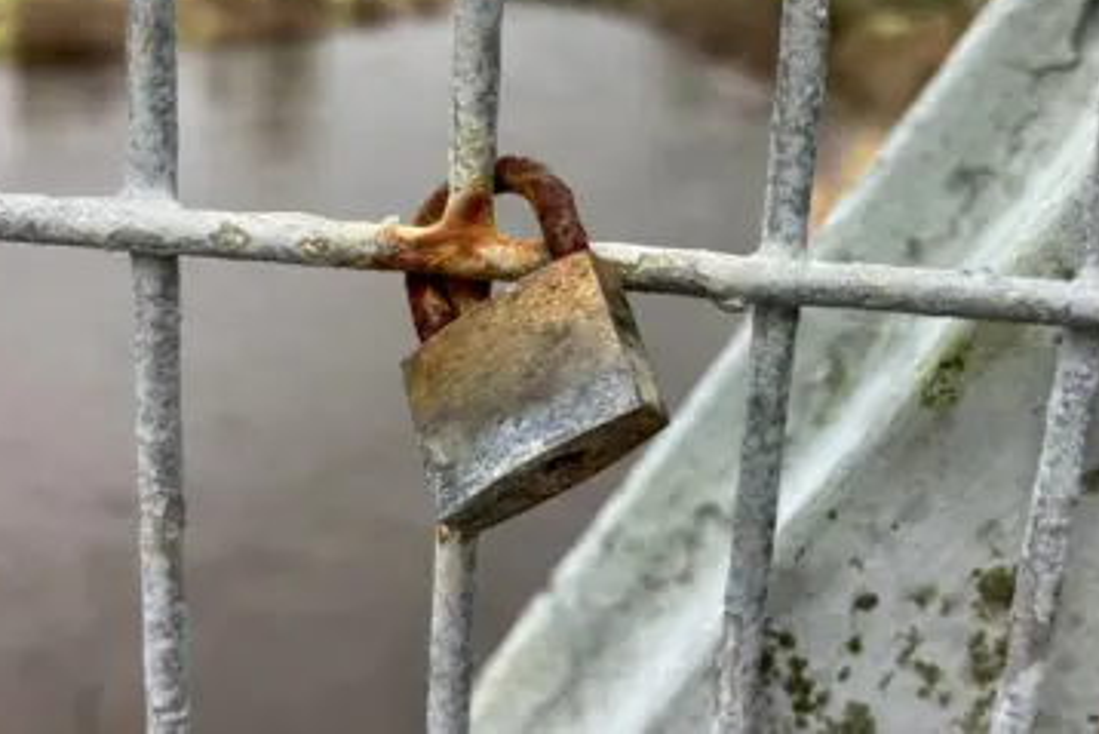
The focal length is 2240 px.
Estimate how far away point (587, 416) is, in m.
0.382
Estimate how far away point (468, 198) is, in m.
0.406
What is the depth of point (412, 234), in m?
0.404
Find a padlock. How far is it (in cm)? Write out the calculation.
Pixel: (526, 370)
Edge pixels: (501, 520), (557, 179)
Size in pixels = sqrt((557 - 501)^2 + (520 - 179)^2) = 346 px
Real size ≈ 6.0 cm
Distance from the camera = focal length * real size / size in pixels = 2240 * 6.0 / 346 = 38.8 cm
